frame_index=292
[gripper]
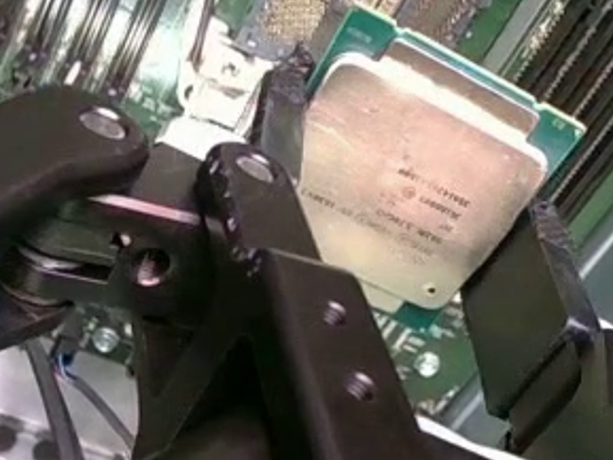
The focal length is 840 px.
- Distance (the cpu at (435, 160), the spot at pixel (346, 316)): 60 mm.
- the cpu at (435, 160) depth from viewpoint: 142 mm.
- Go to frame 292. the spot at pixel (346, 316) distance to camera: 89 mm.
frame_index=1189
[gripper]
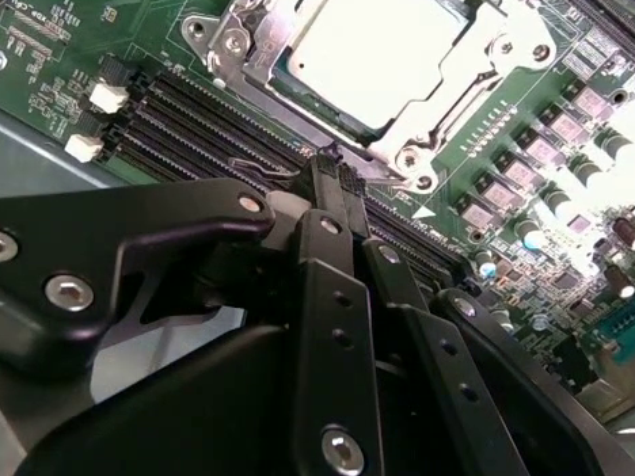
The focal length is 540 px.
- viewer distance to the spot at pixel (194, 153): 187 mm.
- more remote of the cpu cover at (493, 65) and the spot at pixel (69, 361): The cpu cover at (493, 65).
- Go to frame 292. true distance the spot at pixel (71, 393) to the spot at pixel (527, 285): 198 mm.
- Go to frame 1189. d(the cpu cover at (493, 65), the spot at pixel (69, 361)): 151 mm.
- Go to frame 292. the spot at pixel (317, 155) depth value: 142 mm.
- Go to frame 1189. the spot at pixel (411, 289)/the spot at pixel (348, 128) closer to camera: The spot at pixel (411, 289).
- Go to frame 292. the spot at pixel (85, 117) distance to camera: 107 mm.
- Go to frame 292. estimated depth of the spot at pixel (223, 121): 210 mm.
